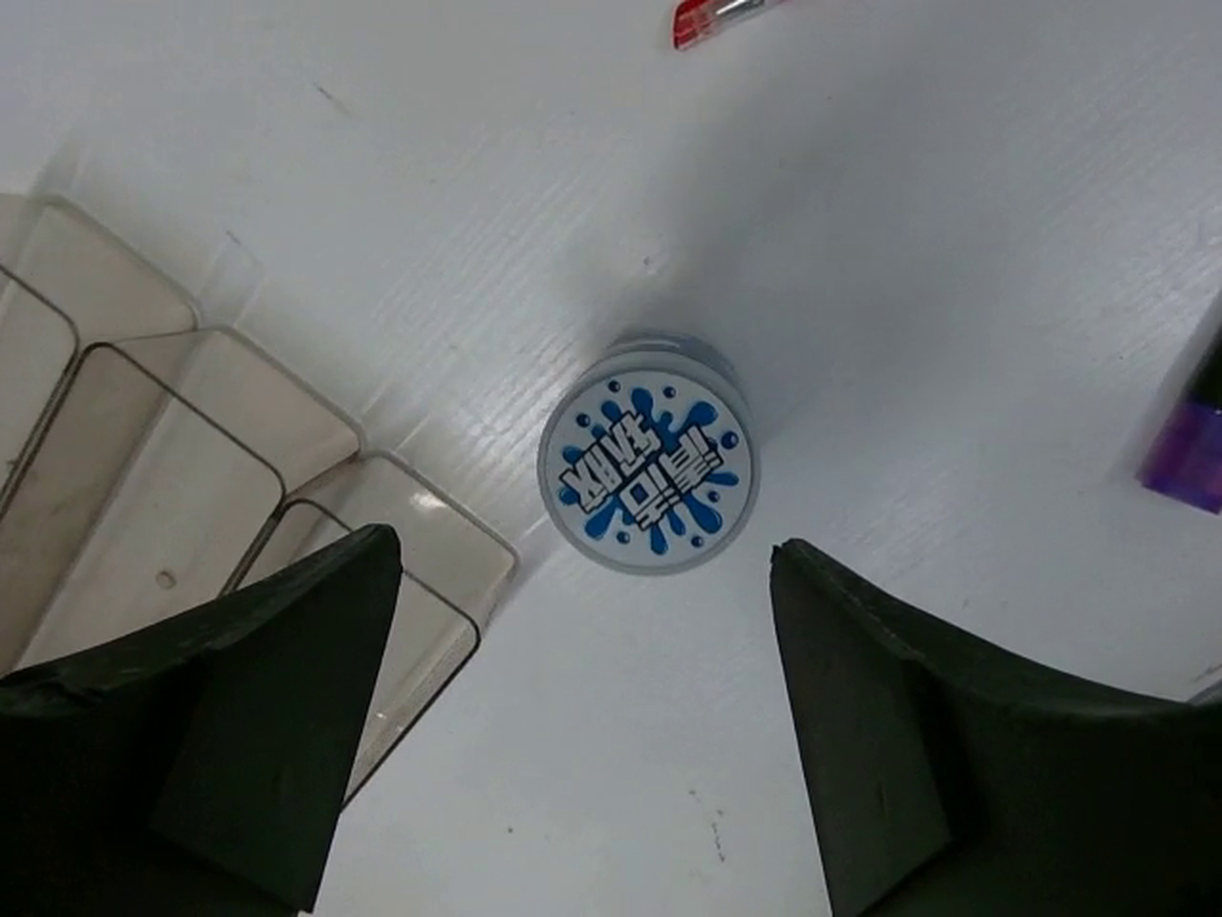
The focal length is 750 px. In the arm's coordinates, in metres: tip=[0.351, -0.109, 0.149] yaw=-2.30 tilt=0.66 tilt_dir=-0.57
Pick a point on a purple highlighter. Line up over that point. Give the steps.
Purple highlighter: pixel (1180, 469)
Spot straight below the gripper: (619, 472)
Offset right in the image ≈ 0.182 m
Offset up in the image ≈ -0.007 m
Image right, in the arm's axes = (cos(yaw), sin(yaw)) = (cos(-2.30), sin(-2.30)) = (-0.666, -0.746)
Image up, in the arm's axes = (-sin(yaw), cos(yaw)) = (0.746, -0.666)
Move = offset right * image right + offset up * image up = 0.182 * (-0.666, -0.746) + (-0.007) * (0.746, -0.666) = (-0.126, -0.131) m
New position = tip + move = (0.351, -0.109) + (-0.126, -0.131) = (0.225, -0.240) m
Length of the move = sqrt((-0.126)^2 + (-0.131)^2) = 0.182 m
Lined up before the move (within 0.02 m)? 0.182 >= 0.02, so no
